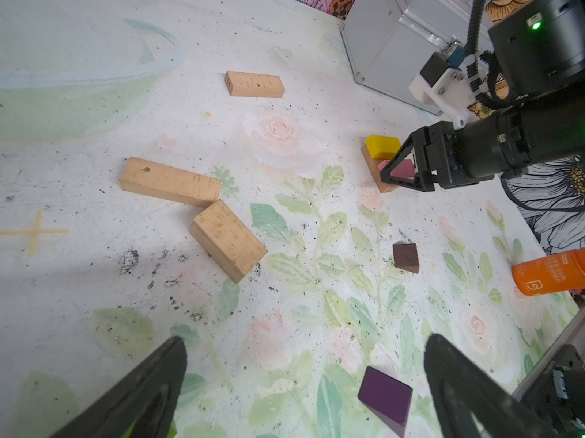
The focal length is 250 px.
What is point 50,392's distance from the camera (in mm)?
158

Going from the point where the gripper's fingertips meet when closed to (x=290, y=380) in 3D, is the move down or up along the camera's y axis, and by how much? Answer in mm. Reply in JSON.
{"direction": "down", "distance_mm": 78}

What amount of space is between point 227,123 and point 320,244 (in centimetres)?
16.9

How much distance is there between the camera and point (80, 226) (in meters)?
0.195

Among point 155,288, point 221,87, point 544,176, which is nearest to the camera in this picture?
point 155,288

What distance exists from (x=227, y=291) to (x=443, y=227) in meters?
0.346

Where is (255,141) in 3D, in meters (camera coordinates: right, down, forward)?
(-0.044, -0.087, 0.297)

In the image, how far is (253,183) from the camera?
27.3 cm

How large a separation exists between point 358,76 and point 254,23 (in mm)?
197

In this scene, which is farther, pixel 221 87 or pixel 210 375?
pixel 221 87

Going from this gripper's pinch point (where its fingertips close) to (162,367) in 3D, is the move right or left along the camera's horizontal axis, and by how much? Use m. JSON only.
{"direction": "left", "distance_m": 0.046}

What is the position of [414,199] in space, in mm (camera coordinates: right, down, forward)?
(195, -30, 384)

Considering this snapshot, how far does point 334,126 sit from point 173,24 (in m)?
0.246

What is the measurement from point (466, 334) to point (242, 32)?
0.511m

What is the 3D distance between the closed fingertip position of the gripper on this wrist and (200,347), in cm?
13.1

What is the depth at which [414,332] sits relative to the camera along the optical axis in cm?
28.2

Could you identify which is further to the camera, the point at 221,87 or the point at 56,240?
the point at 221,87

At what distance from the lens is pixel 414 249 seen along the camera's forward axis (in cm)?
30.8

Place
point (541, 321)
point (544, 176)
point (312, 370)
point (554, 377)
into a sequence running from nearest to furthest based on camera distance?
point (312, 370) < point (554, 377) < point (541, 321) < point (544, 176)

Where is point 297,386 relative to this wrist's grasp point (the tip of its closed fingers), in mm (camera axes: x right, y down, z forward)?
(0, 83, 116)

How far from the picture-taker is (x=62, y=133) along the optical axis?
21.6cm

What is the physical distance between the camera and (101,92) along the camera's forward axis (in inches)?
9.58

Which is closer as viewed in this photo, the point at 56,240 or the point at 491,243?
the point at 56,240

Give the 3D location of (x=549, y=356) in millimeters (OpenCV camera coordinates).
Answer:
(399, 199, 366)

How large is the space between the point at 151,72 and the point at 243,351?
0.284 meters

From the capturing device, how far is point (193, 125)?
0.887ft

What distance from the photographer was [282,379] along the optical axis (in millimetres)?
209
